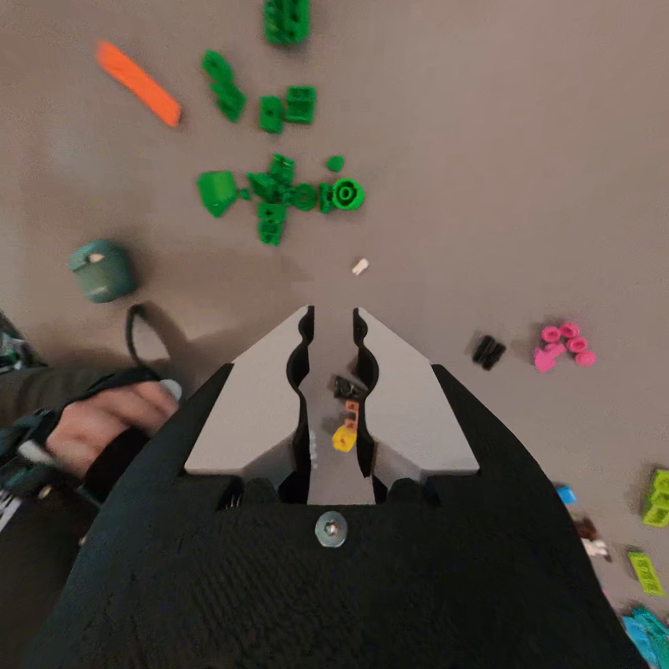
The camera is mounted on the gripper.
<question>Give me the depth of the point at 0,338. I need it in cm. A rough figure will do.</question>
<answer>About 164 centimetres.</answer>
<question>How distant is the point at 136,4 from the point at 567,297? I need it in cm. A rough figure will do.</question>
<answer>Looks like 33 centimetres.</answer>
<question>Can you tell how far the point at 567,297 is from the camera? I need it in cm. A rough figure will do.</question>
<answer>That's 14 centimetres.</answer>
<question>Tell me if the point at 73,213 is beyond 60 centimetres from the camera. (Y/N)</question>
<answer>N.</answer>
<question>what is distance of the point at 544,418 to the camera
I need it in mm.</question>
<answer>The camera is 159 millimetres from the point at 544,418.</answer>
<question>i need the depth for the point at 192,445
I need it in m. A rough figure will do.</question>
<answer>Roughly 0.07 metres.</answer>
